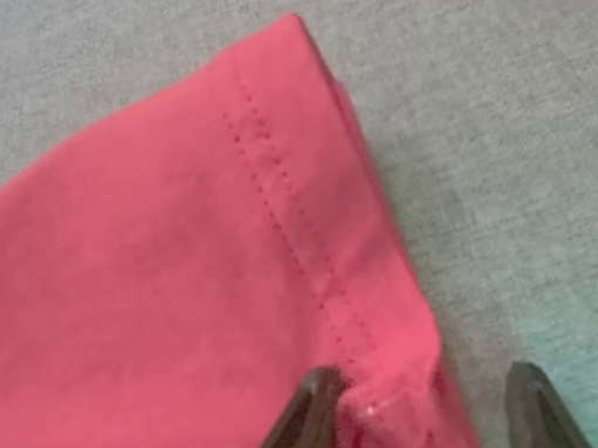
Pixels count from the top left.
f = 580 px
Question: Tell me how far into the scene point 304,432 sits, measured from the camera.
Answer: 8.7 centimetres.

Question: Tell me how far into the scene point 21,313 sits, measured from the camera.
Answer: 12.2 centimetres.

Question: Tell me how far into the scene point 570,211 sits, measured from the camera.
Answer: 10.4 centimetres.

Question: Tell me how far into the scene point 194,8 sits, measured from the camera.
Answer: 17.6 centimetres.

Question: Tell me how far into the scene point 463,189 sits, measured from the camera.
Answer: 11.4 centimetres.

